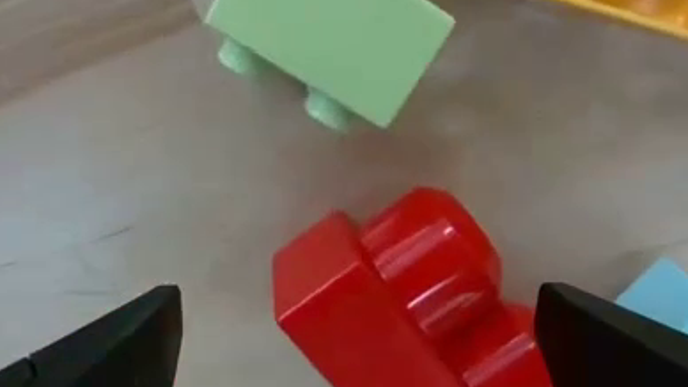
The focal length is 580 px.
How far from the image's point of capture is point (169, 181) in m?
0.124

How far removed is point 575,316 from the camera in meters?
0.094

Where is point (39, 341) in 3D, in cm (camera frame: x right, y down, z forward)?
(-7.5, 3.7, 13.6)

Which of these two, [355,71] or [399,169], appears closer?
[355,71]

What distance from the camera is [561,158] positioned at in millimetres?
125

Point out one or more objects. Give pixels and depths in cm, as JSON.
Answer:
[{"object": "red block", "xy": [421, 352], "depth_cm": 10.3}]

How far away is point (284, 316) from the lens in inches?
3.89

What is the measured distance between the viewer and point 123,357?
0.260ft

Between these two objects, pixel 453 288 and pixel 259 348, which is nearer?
pixel 453 288

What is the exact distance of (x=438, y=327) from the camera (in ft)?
0.358

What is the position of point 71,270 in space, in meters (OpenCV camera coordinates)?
(-0.064, 0.018, 0.130)

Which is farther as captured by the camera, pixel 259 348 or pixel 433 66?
pixel 259 348

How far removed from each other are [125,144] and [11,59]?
0.028m

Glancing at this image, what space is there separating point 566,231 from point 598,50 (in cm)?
3.9

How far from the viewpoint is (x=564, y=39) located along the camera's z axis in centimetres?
11.7

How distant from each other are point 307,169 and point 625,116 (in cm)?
6.7

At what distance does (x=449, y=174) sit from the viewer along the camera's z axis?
0.410 ft

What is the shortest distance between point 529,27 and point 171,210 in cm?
8.4
